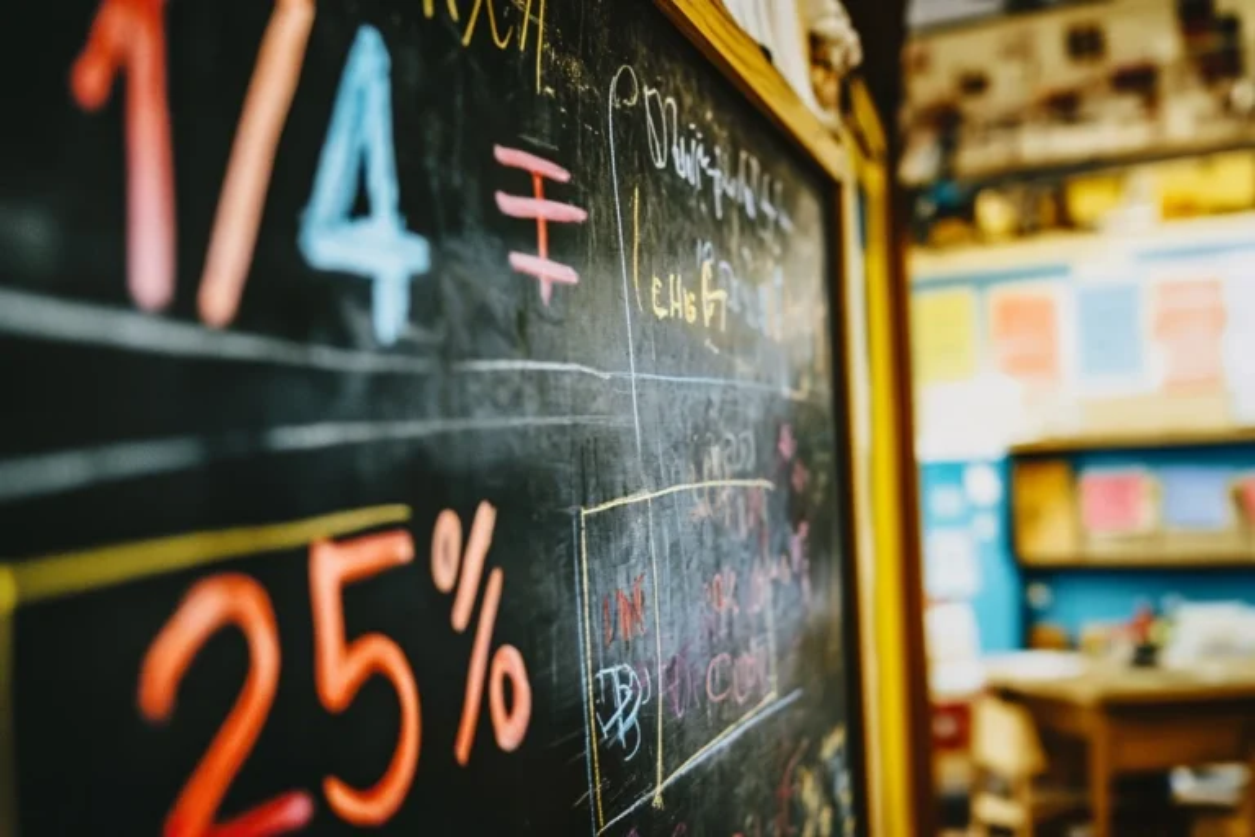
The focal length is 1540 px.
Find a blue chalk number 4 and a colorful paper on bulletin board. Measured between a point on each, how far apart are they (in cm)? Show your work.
Blue chalk number 4: pixel (339, 190), depth ≈ 86.3 cm
Colorful paper on bulletin board: pixel (1192, 332), depth ≈ 389.1 cm
Difference across the image ≈ 158.9 cm
Depth difference = 389.1 - 86.3 = 302.8 cm
Distance = √(difference across the image² + depth difference²) = √(158.9² + 302.8²) = 342.0 cm
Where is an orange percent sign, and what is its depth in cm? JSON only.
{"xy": [487, 617], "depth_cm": 97.2}
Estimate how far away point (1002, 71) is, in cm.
356.8
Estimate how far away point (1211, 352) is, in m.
3.88
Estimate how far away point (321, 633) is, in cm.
84.0
